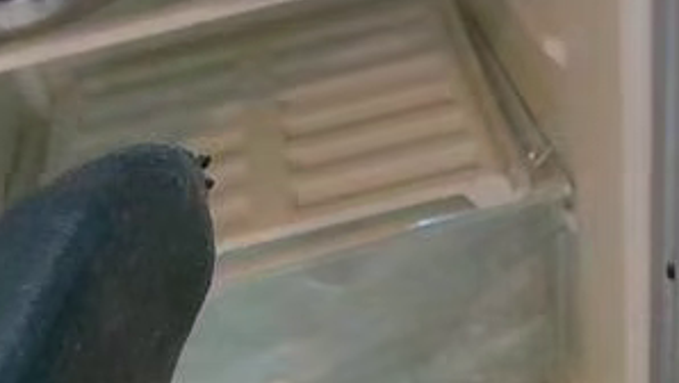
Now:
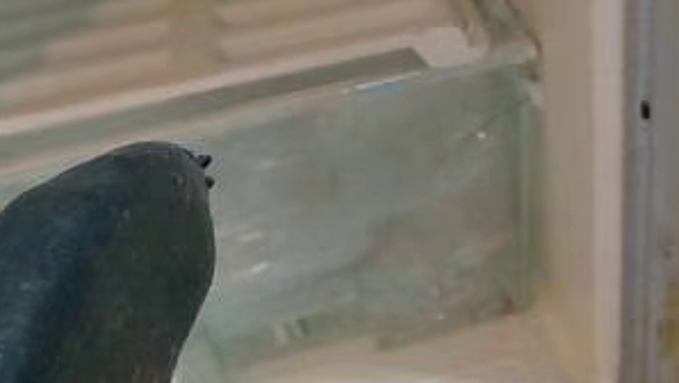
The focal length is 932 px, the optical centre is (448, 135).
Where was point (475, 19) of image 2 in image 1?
[517, 160]
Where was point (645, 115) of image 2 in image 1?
[671, 275]
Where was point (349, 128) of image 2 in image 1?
[407, 258]
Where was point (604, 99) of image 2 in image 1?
[635, 251]
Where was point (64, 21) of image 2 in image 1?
hidden
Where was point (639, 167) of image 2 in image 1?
[665, 309]
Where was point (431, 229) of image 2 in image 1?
[477, 332]
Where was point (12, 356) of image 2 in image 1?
on the gripper
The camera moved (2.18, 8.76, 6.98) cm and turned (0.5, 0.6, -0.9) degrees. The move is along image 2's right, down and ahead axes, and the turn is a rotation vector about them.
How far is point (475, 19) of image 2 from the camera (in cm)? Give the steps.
In image 1: (517, 160)
Lens distortion: small
With the camera's turn undone = (517, 160) rotated by (-0.5, -0.6, 0.9) degrees = (507, 169)
Parallax in y = 169 - 19 = 150 px
Pixels from centre = 169 - 135 = 34 px
Depth = (focal length × move down - pixels from centre × move ahead) / parallax = (932 × 8.76 - 34 × 6.98) / 150 = (8164.32 - 237.32) / 150 = 7927 / 150 = 52.8 cm
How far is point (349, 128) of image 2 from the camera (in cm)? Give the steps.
In image 1: (407, 258)
Lens distortion: small
With the camera's turn undone = (407, 258) rotated by (-0.5, -0.6, 0.9) degrees = (395, 266)
Parallax in y = 266 - 128 = 138 px
Pixels from centre = 266 - 135 = 131 px
Depth = (focal length × move down - pixels from centre × move ahead) / parallax = (932 × 8.76 - 131 × 6.98) / 138 = (8164.32 - 914.38) / 138 = 7249.94 / 138 = 52.5 cm
